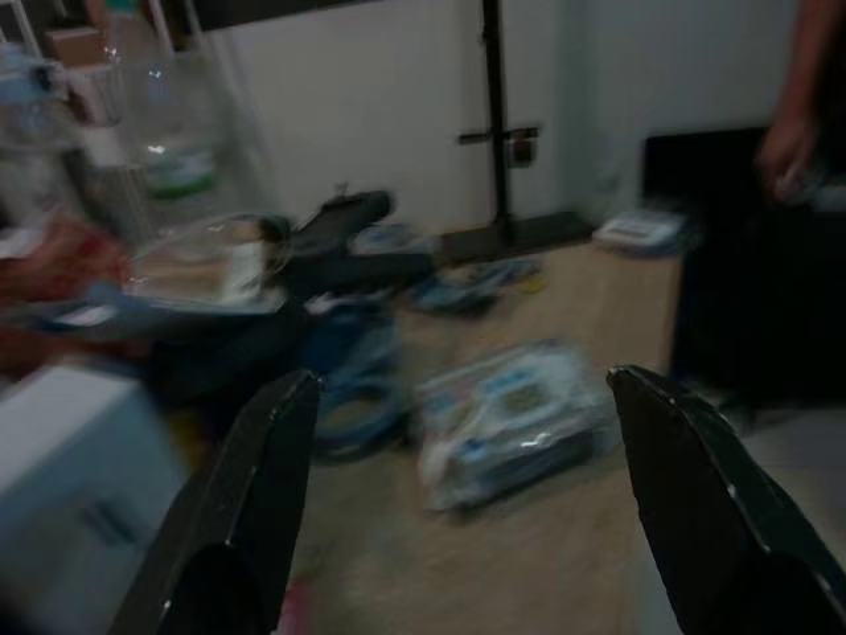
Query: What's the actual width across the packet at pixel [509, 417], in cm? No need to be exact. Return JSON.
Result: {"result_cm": 7}
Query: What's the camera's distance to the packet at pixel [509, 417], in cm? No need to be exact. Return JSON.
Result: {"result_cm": 28}
